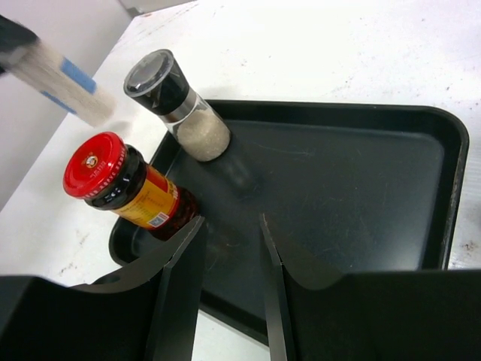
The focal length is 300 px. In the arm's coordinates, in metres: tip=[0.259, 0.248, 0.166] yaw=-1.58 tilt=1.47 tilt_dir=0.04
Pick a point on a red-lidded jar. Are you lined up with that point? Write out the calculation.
Red-lidded jar: at (107, 174)
Where the gripper would land if it went straight down: (309, 288)
Gap right in the image ≈ -0.122 m
Gap up in the image ≈ 0.074 m
Image right, in the arm's axes = (cos(yaw), sin(yaw)) = (cos(-1.58), sin(-1.58)) = (-0.009, -1.000)
Image up, in the arm's axes = (-sin(yaw), cos(yaw)) = (1.000, -0.009)
Move = gap right * image right + gap up * image up = -0.122 * (-0.009, -1.000) + 0.074 * (1.000, -0.009) = (0.075, 0.121) m
New position = tip + move = (0.259, 0.248) + (0.075, 0.121) = (0.334, 0.369) m
Length of the move = sqrt(0.075^2 + 0.121^2) = 0.142 m
Lined up (within 0.02 m)? 0.142 >= 0.02, so no
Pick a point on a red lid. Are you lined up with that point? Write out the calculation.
Red lid: at (94, 165)
Where the gripper would land if it went straight down: (309, 288)
Gap right in the image ≈ -0.136 m
Gap up in the image ≈ 0.085 m
Image right, in the arm's axes = (cos(yaw), sin(yaw)) = (cos(-1.58), sin(-1.58)) = (-0.009, -1.000)
Image up, in the arm's axes = (-sin(yaw), cos(yaw)) = (1.000, -0.009)
Move = gap right * image right + gap up * image up = -0.136 * (-0.009, -1.000) + 0.085 * (1.000, -0.009) = (0.086, 0.135) m
New position = tip + move = (0.259, 0.248) + (0.086, 0.135) = (0.345, 0.383) m
Length of the move = sqrt(0.086^2 + 0.135^2) = 0.160 m
Lined up (within 0.02 m)? 0.160 >= 0.02, so no
